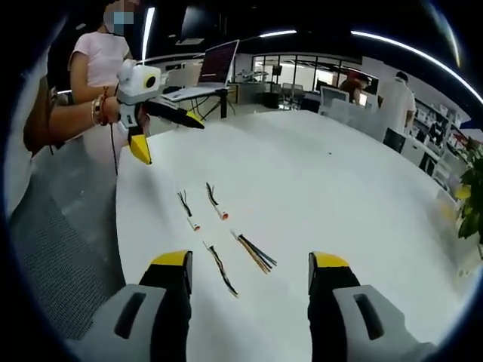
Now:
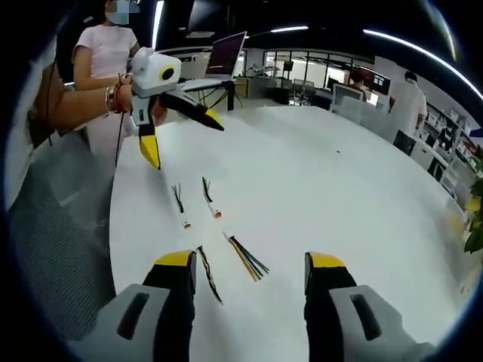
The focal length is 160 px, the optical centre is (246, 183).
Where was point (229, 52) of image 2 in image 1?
[221, 60]
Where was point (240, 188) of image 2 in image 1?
[242, 191]
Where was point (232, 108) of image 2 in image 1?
[225, 115]
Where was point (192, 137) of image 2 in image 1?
[190, 145]
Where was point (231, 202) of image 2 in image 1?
[235, 204]
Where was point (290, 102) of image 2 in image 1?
[280, 106]
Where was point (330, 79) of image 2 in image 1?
[318, 82]
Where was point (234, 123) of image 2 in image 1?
[228, 129]
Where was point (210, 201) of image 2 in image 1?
[216, 204]
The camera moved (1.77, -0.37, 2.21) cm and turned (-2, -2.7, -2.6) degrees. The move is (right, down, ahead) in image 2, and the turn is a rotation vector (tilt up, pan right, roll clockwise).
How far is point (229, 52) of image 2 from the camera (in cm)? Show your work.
In image 1: (221, 60)
Lens distortion: too large to triangulate
Depth: about 55.4 cm
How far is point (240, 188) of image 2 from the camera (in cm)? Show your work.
In image 1: (242, 191)
Lens distortion: small
With the camera's turn undone = (242, 191) rotated by (2, 2.7, 2.6) degrees = (249, 185)
Shift in x = 249 - 240 = 9 px, too small to triangulate
Depth: about 28.5 cm
